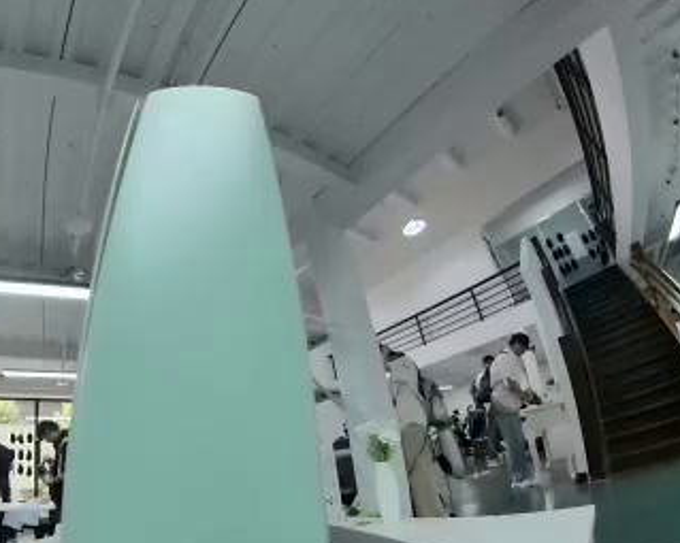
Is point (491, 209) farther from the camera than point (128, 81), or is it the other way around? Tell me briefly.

Probably point (491, 209).

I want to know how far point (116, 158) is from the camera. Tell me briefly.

Roughly 1.71m.

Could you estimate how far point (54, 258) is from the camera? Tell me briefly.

2.05m from the camera.

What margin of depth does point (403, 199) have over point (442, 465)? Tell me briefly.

Depth difference is 5.37m.

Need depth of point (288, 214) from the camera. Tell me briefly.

2.73m or so.

